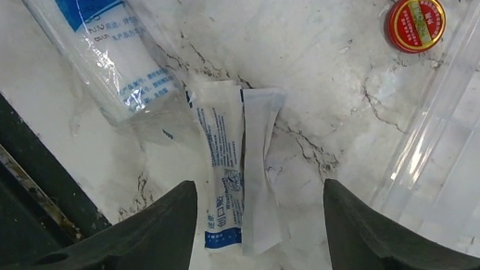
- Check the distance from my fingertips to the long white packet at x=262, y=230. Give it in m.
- That's about 0.050 m.
